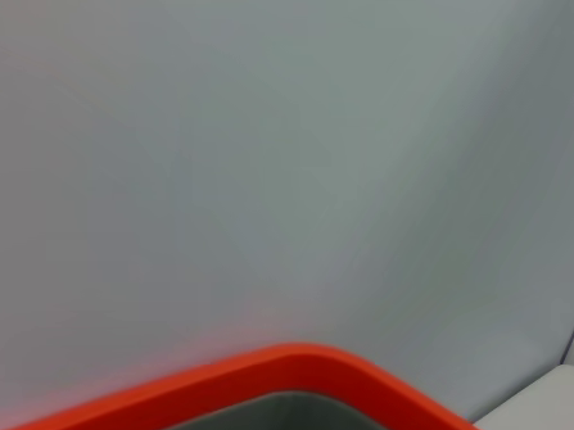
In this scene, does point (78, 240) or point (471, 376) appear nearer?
point (78, 240)

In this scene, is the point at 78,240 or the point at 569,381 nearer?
the point at 78,240

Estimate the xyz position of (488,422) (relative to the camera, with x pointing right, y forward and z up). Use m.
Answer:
(0.176, 0.698, -0.182)

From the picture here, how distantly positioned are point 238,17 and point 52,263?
0.117 metres

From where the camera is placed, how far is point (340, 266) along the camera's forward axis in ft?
1.429

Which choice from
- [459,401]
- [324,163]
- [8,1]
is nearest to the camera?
[8,1]

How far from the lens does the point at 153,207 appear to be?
313 millimetres

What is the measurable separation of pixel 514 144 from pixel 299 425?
24.2cm

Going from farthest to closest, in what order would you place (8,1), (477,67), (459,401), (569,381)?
(569,381) → (459,401) → (477,67) → (8,1)

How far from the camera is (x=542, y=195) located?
596 millimetres

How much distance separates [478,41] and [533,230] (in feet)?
0.726

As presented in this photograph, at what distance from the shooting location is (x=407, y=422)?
381 mm

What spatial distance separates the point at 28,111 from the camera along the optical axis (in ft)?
0.841

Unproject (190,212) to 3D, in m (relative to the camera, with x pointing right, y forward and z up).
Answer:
(-0.041, 0.330, 0.001)

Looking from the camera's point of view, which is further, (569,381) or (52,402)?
(569,381)

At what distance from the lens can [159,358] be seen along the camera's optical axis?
1.164 ft

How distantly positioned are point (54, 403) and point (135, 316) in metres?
0.046

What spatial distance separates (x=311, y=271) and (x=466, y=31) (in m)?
0.157

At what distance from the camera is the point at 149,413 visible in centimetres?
34.6

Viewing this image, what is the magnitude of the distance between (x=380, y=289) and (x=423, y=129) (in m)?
0.104

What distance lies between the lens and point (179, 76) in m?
0.294

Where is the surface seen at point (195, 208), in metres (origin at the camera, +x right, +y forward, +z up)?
(-0.039, 0.331, 0.003)

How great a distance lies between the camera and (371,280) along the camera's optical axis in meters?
0.467
